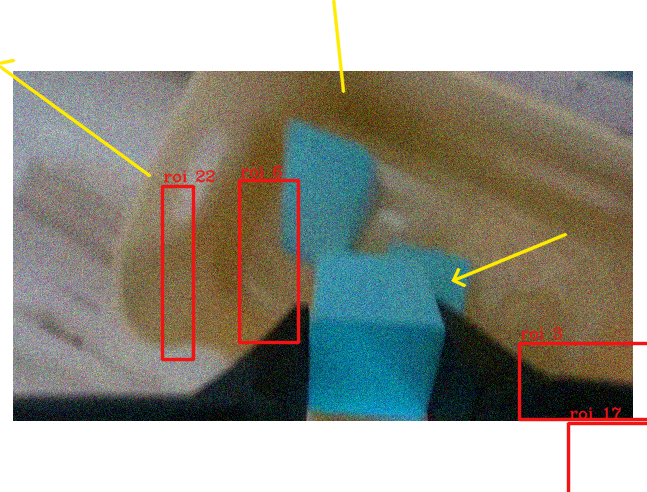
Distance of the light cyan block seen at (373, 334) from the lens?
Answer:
In this image, the depth of the light cyan block seen at (373, 334) is roughly 7.8 cm.
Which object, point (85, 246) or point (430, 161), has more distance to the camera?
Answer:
Of point (85, 246) and point (430, 161), the one with the larger depth is point (85, 246).
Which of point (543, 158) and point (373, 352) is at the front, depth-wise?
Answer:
The nearer to the camera, of point (543, 158) and point (373, 352), is point (373, 352).
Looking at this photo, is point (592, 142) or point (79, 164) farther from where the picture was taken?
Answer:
Ranking point (592, 142) and point (79, 164) by depth, the farther comes out as point (79, 164).
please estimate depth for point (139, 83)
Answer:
Relative to the camera, point (139, 83) sits at a depth of 19.0 cm.
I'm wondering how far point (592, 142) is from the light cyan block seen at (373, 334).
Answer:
Measured in 3D, the distance from the light cyan block seen at (373, 334) to point (592, 142) is 7.1 cm.
